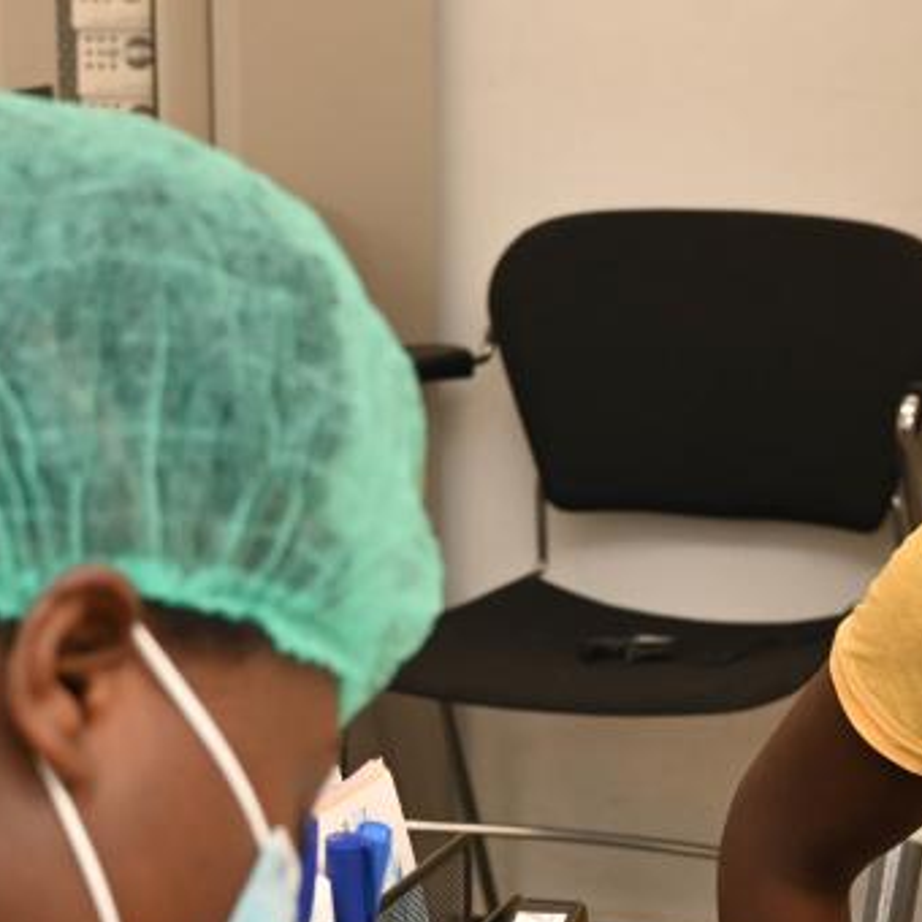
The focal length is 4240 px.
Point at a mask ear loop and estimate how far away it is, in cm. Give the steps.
Position in the image: (202, 730)
Edge pixels: (136, 622), (269, 833)
Span in pixels = √((269 - 136)² + (833 - 622)²) = 249 px
True span ≈ 7.5 cm
Depth = focal length × true span / span in pixels = 4240 × 7.5 / 249 = 127.7 cm
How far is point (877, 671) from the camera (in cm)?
199.6
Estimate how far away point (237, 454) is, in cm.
127.8
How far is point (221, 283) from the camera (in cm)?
126.4
